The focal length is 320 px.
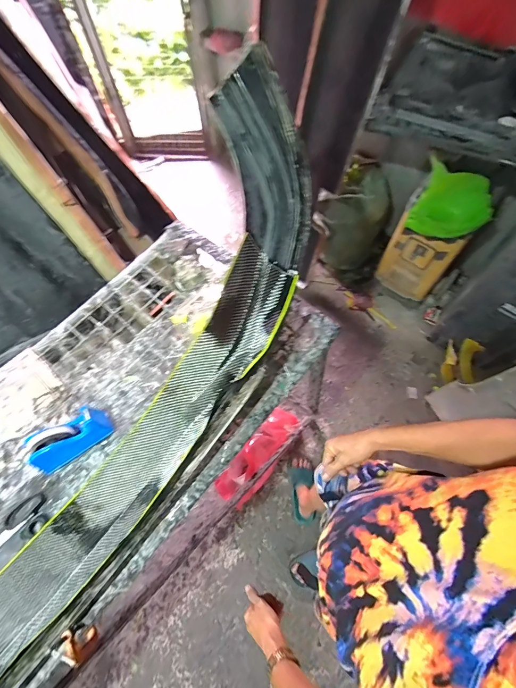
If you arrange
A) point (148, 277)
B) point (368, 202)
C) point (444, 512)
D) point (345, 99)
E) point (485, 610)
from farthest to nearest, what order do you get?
point (368, 202) → point (345, 99) → point (148, 277) → point (444, 512) → point (485, 610)

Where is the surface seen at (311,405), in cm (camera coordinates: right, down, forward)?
(23.1, 26.5, 134.6)

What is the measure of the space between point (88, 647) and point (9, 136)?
57.08 inches

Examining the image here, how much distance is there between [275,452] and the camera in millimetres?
1277

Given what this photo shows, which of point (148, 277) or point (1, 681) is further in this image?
point (148, 277)

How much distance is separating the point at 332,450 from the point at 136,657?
1.25 metres

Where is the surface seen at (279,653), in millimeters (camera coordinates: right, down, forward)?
(34, 506, 514)

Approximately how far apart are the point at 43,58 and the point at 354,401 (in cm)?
234.5

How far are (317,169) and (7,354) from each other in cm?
166.2

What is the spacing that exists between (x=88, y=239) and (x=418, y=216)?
140.0 centimetres

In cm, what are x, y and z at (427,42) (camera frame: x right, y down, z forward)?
(59.0, -104.8, 109.4)

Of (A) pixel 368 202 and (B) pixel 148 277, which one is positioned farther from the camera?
(A) pixel 368 202

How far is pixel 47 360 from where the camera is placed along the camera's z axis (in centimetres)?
84.9

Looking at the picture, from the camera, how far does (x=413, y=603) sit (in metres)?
0.27

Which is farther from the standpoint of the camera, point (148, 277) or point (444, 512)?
point (148, 277)

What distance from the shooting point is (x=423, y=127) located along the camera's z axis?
1.03 m

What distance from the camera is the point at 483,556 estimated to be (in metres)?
0.23

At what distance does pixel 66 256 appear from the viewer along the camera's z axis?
142.5cm

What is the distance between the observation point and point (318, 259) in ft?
6.28

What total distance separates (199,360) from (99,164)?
3.977 feet

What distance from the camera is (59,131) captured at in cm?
125.5

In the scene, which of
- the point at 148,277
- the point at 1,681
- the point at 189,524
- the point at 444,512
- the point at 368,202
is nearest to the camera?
the point at 444,512

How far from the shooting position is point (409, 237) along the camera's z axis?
1.45m
